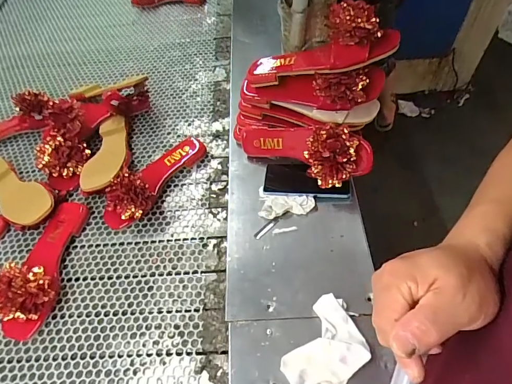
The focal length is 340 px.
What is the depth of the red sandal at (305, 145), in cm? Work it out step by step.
Opposite edges: (246, 155), (372, 154)
Real size ≈ 23.6 cm
Apparent size = √((372 − 246)² + (155 − 154)²) = 126 px
Distance from the camera = focal length × real size / apparent size = 340 × 23.6 / 126 = 63.7 cm
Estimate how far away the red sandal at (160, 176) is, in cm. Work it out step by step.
Opposite edges: (109, 227), (199, 139)
Real size ≈ 25.8 cm
Apparent size = √((199 − 109)² + (227 − 139)²) = 126 px
Distance from the camera = focal length × real size / apparent size = 340 × 25.8 / 126 = 69.6 cm
